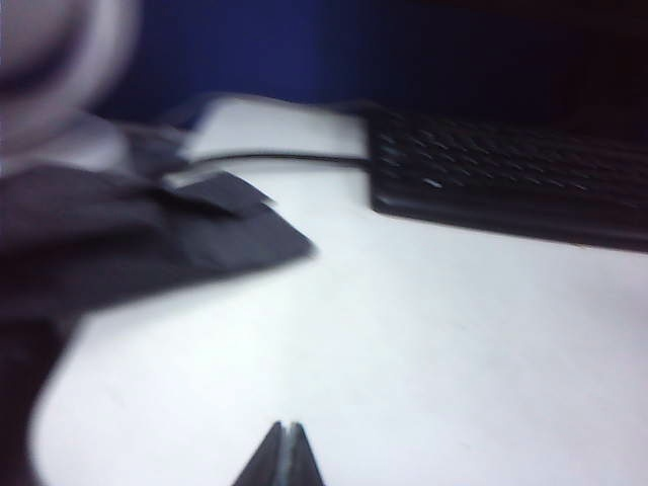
(1) The point at column 170, row 320 is how far from the camera?
Solution: about 0.224 m
(2) The point at column 490, row 413 is how far from the camera?
Solution: about 0.198 m
(3) The point at column 189, row 366 is how far from the camera?
Solution: about 0.204 m
(4) The point at column 613, row 395 is how far from the camera?
Solution: about 0.213 m
(5) The point at column 214, row 274 is how far from the camera?
Solution: about 0.243 m
(6) The point at column 76, row 388 is how far from the camera?
Solution: about 0.189 m
(7) how far away is the point at column 553, row 217 from the camera in this shot
Solution: about 0.327 m
